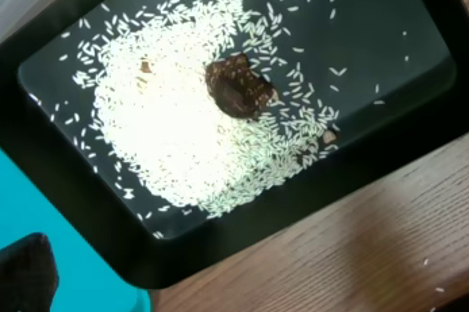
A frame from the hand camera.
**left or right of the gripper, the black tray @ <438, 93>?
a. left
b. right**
b.

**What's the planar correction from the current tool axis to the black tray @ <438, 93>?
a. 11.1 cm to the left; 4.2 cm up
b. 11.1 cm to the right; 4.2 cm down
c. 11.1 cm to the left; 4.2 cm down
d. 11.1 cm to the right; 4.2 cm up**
b.

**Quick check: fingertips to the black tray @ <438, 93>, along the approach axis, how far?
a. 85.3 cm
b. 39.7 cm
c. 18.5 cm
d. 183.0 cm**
c.

